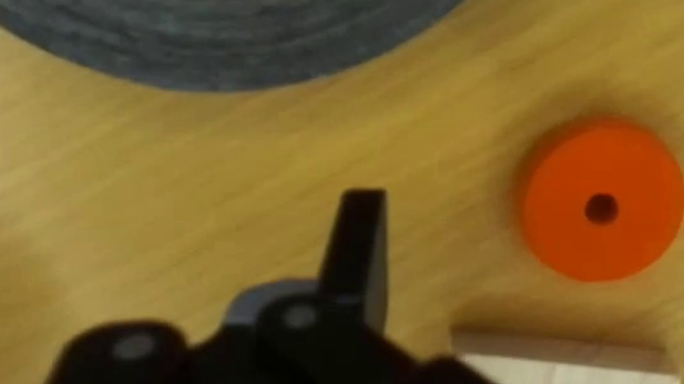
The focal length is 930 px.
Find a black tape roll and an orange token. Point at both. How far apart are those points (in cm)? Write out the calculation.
Black tape roll: at (184, 8), depth ~ 15.1 cm
Orange token: at (603, 182), depth ~ 20.2 cm
Offset across the image ~ 8.2 cm
Depth offset = 20.2 - 15.1 = 5.1 cm
Total distance = sqrt(offset across the image**2 + depth offset**2) = sqrt(8.2**2 + 5.1**2) = 9.7 cm
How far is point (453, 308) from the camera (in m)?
0.218
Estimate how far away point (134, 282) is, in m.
0.213
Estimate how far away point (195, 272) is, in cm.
21.3
